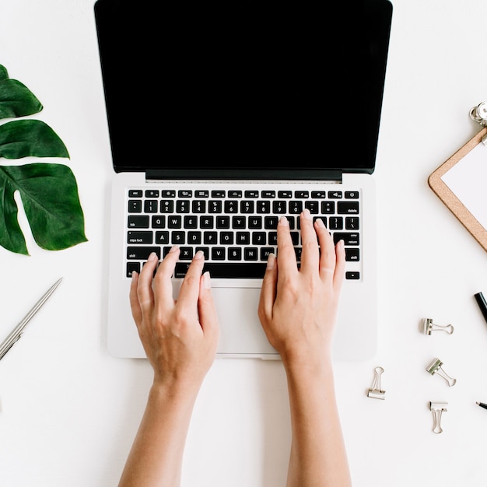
| the laptop hinge at pixel (243, 173) to the laptop keyboard at pixel (233, 226) dist | 0.07 meters |
| longest extent of the laptop hinge | 0.23 meters |
| the laptop keyboard length estimate | 0.27 meters |
| depth at the binder clip at pixel (376, 386) | 0.82 meters |
| the laptop hinge depth (from camera) | 0.82 meters |
| longest side of the binder clip at pixel (376, 386) | 0.04 meters |
